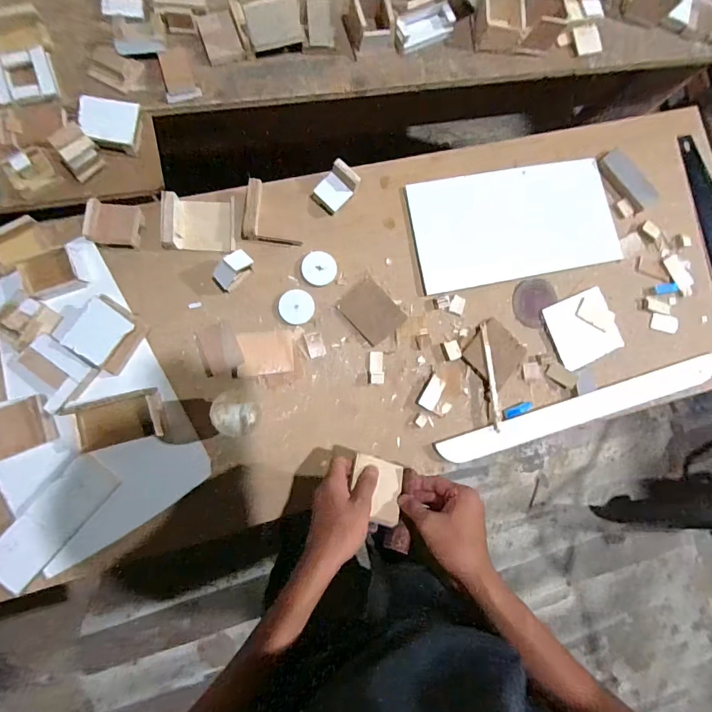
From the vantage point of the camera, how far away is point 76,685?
119.2 cm

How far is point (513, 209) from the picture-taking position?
73.9cm

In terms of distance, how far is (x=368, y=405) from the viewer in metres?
0.68

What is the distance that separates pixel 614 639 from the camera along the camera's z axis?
56.04 inches

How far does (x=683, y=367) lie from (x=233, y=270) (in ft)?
2.53

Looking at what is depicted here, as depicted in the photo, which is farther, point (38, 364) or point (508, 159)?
point (508, 159)

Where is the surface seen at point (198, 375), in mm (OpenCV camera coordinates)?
(-242, 29, 647)

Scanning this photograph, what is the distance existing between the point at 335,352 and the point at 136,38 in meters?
0.55

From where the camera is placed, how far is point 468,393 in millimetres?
691

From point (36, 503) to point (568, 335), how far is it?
84.5 cm

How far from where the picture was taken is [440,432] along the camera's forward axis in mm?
681

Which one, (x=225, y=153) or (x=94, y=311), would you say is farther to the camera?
(x=225, y=153)

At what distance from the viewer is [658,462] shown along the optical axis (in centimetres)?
153.6

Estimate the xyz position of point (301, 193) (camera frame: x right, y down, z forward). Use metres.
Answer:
(-0.090, -0.267, 0.695)

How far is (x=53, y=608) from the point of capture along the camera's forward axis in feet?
3.79

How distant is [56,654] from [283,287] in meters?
1.27

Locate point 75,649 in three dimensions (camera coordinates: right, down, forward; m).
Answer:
(-0.791, 0.825, 1.190)

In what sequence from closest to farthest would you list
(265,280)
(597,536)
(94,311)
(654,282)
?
(94,311)
(265,280)
(654,282)
(597,536)

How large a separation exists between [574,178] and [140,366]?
2.597 ft

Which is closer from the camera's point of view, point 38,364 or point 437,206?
point 38,364

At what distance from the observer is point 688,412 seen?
1.54 meters

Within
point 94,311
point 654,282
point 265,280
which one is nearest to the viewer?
point 94,311

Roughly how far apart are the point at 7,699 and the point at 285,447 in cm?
119.5
